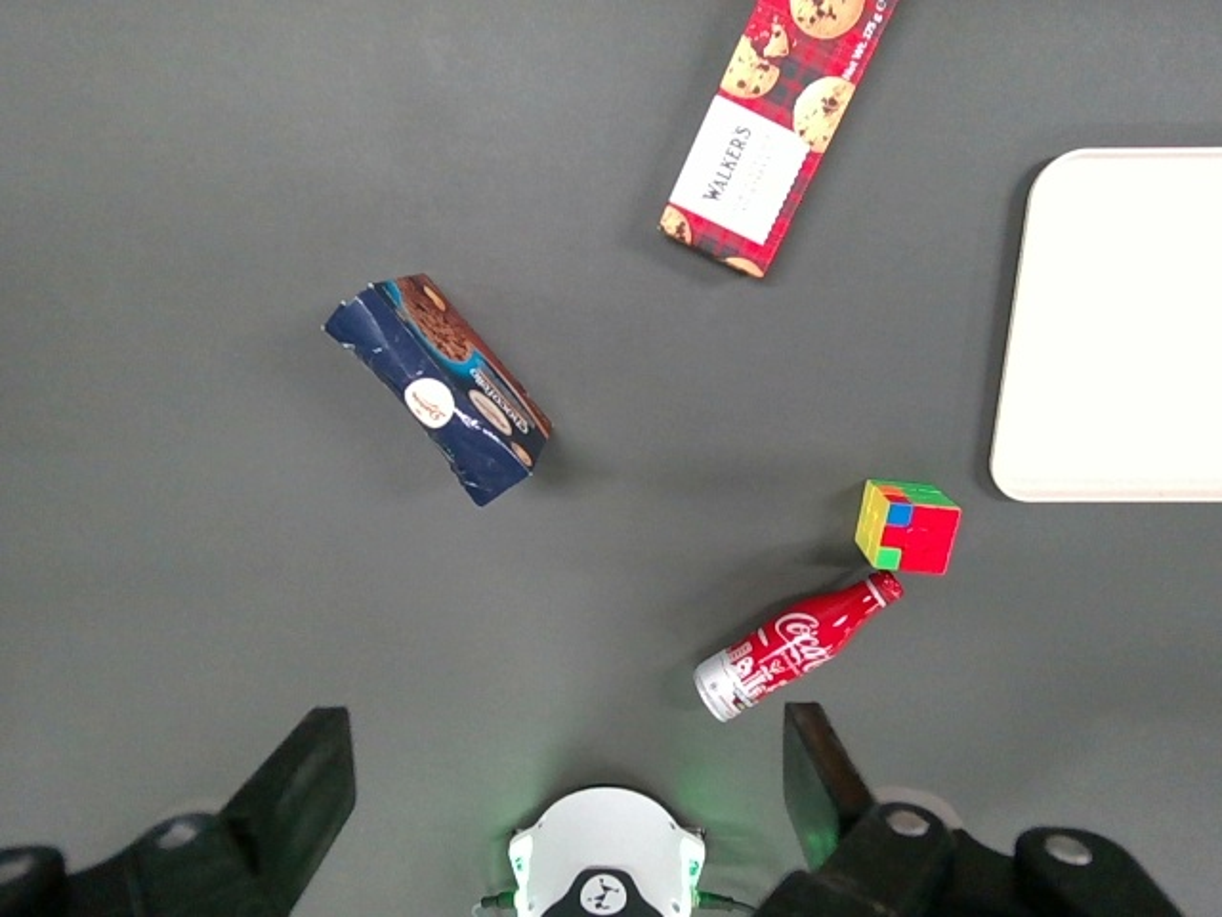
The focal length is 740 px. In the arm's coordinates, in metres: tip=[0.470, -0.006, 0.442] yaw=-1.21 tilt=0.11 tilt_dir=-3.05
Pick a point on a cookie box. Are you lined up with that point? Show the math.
Cookie box: pixel (445, 388)
Where the gripper would land: (611, 395)
Error right in the picture ≈ -0.089 m
Error up in the picture ≈ 0.026 m
Picture right, in the arm's axes = (cos(yaw), sin(yaw)) = (cos(-1.21), sin(-1.21)) = (0.353, -0.936)
Picture up, in the arm's axes = (-sin(yaw), cos(yaw)) = (0.936, 0.353)
Move = error right × picture right + error up × picture up = -0.089 × (0.353, -0.936) + 0.026 × (0.936, 0.353) = (-0.007, 0.092) m
Target = tip + move = (0.470, -0.006) + (-0.007, 0.092) = (0.463, 0.086) m
Distance to move = √((-0.007)² + 0.092²) = 0.092 m
Lined up (within 0.02 m)? 0.092 ≥ 0.02, so no
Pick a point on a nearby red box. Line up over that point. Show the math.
Nearby red box: pixel (772, 128)
Where the gripper would land: (611, 395)
Error right in the picture ≈ 0.103 m
Error up in the picture ≈ 0.172 m
Picture right, in the arm's axes = (cos(yaw), sin(yaw)) = (cos(-1.21), sin(-1.21)) = (0.353, -0.936)
Picture up, in the arm's axes = (-sin(yaw), cos(yaw)) = (0.936, 0.353)
Move = error right × picture right + error up × picture up = 0.103 × (0.353, -0.936) + 0.172 × (0.936, 0.353) = (0.197, -0.036) m
Target = tip + move = (0.470, -0.006) + (0.197, -0.036) = (0.667, -0.042) m
Distance to move = √(0.197² + (-0.036)²) = 0.200 m
Already lined up (within 0.02 m)? 0.200 ≥ 0.02, so no
